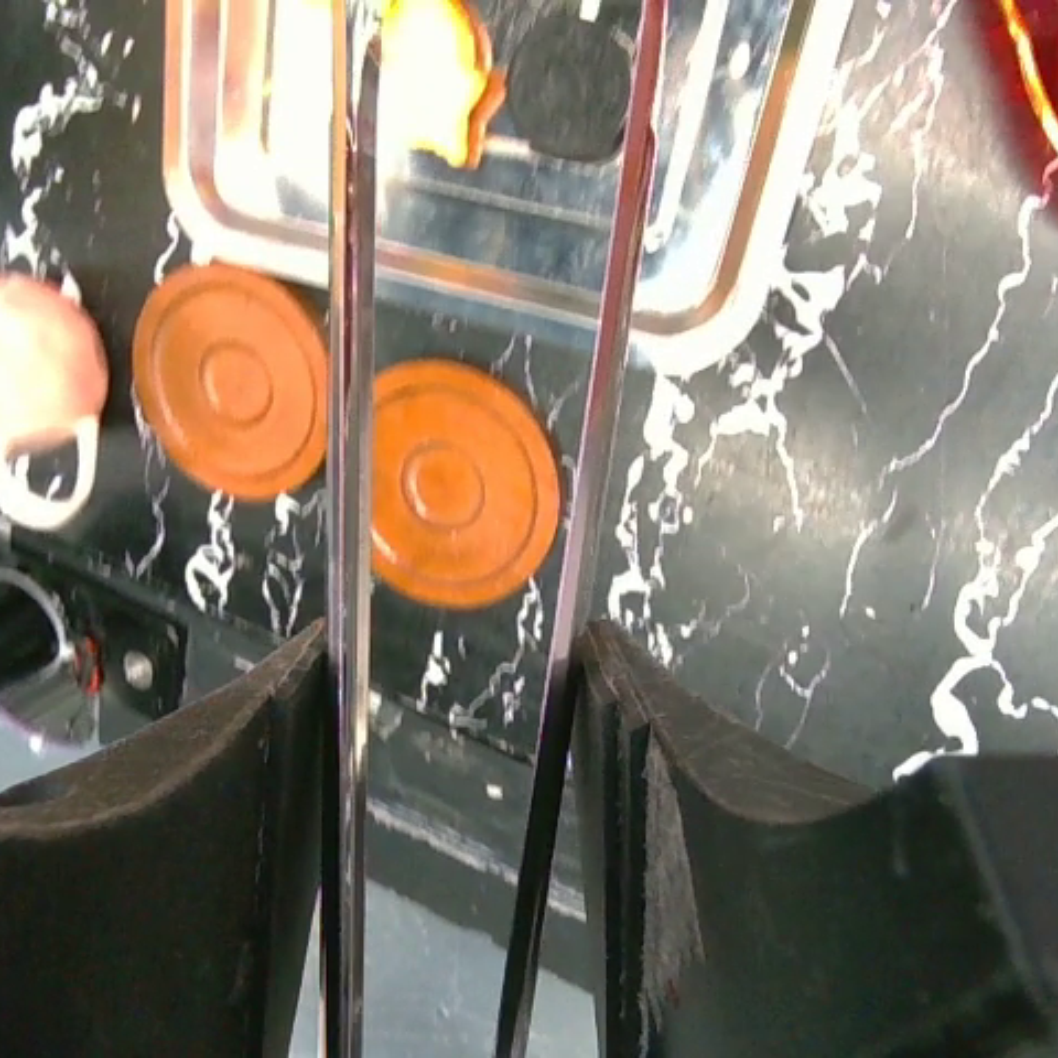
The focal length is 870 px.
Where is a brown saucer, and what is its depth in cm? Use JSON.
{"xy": [468, 501], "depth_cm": 37.7}
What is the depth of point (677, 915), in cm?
7.1
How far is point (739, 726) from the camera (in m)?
0.094
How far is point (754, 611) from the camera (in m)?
0.354
